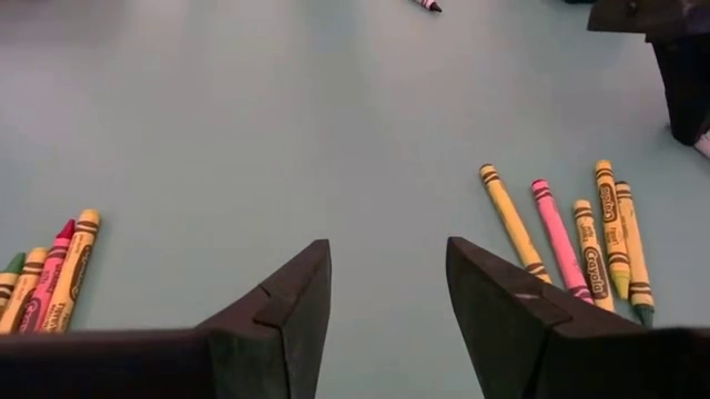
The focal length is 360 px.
Operator: In the camera image, which side of the yellow-wrapped crayon at (617, 254), left or right, is the one nearer the gripper?
Robot: left
Operator: Seen from the wrist camera, if the yellow crayon at (518, 234) were carried over to a box held by the gripper, which way would the yellow crayon at (518, 234) move, left or right?
Robot: left
Operator: If you kept only the pixel columns with index below width / 2, would the yellow crayon at (518, 234) still be visible?
Robot: no
